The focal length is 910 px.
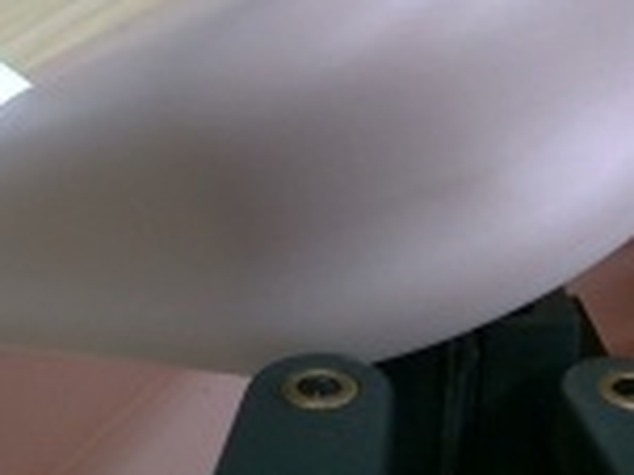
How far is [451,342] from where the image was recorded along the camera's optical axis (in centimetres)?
8.6

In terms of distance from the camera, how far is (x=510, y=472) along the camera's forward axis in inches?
3.27

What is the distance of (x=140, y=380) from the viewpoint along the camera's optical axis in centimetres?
31.2

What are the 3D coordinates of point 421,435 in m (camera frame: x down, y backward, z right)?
(0.018, -0.085, 0.010)

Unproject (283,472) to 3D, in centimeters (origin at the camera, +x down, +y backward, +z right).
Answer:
(1.7, -6.5, -0.2)

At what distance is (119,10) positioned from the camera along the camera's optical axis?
1.439 ft

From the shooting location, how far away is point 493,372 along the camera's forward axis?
0.276 ft

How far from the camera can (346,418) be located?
0.07m

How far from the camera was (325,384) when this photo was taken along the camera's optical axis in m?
0.08

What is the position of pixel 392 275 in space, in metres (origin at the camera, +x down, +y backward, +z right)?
(0.003, -0.083, 0.007)

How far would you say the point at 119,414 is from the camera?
0.30m

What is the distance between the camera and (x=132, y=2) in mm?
445
